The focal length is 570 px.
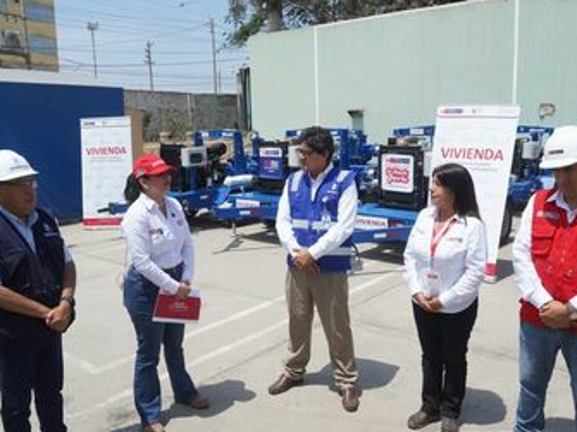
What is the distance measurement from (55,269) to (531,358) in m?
2.45

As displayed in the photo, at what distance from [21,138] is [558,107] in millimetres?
11832

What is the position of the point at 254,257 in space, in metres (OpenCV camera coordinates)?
(-0.49, 0.60, 8.26)

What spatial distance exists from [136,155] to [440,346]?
406 inches

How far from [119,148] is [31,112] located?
7.51ft

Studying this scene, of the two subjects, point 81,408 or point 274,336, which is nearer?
point 81,408

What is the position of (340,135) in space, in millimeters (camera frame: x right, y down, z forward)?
(912, -1416, 10024)

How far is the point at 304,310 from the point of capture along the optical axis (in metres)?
3.87

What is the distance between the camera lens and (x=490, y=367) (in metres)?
4.34

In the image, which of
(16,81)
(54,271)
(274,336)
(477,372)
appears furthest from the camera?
(16,81)

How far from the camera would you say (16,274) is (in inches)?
107

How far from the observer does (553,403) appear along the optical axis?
12.2ft

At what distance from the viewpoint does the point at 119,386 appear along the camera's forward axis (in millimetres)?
4255

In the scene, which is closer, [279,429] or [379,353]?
[279,429]

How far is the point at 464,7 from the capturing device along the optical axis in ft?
47.7

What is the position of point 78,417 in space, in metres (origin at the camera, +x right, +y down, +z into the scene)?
(-1.39, 1.34, 3.81)

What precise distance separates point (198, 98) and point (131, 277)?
30.8 meters

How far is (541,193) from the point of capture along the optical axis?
2842mm

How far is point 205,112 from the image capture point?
110ft

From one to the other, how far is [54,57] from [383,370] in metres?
57.0

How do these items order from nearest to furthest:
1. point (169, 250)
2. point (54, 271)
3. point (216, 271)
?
point (54, 271) < point (169, 250) < point (216, 271)

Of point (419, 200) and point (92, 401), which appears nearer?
point (92, 401)

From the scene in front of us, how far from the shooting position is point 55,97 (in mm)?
11460
